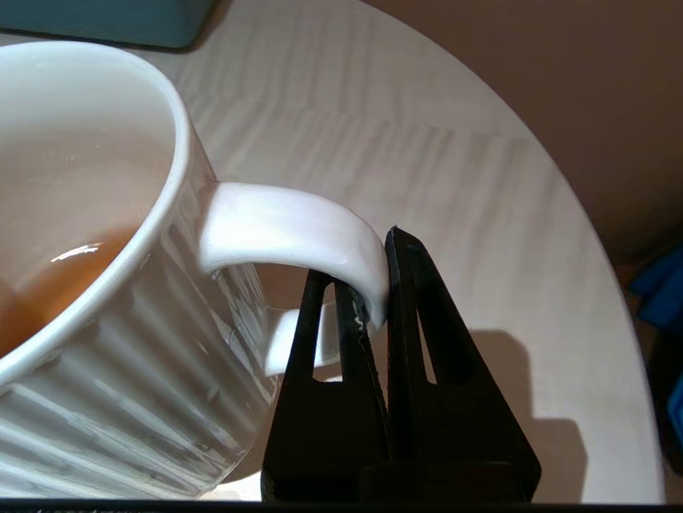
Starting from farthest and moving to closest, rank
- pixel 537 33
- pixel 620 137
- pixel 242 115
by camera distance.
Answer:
pixel 620 137, pixel 537 33, pixel 242 115

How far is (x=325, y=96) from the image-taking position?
27.5 cm

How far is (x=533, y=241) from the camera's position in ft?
0.74

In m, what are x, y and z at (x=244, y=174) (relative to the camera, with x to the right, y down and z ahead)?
(-0.054, -0.045, 0.251)

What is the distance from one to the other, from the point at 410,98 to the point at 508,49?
0.15 metres

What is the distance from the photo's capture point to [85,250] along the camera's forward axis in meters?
0.14

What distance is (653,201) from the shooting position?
0.50 m

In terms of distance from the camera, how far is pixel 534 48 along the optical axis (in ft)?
1.19

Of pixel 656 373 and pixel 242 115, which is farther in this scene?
pixel 656 373

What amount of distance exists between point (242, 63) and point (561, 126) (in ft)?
1.00

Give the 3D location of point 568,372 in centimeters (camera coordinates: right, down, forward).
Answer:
(9.7, 4.9, 19.5)

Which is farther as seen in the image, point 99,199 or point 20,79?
point 99,199

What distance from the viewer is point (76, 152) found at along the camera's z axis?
122 millimetres

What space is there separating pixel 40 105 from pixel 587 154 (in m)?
0.48

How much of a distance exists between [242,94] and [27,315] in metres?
0.19

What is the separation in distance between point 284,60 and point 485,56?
0.604 ft

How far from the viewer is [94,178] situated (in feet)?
0.42

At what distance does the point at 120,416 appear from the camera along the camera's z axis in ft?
0.26

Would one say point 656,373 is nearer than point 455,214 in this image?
No

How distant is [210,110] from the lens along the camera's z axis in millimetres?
275

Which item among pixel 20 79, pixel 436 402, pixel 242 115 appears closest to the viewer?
pixel 436 402

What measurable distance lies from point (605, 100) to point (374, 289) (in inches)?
15.70

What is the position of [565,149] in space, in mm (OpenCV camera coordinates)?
(225, -106, 458)
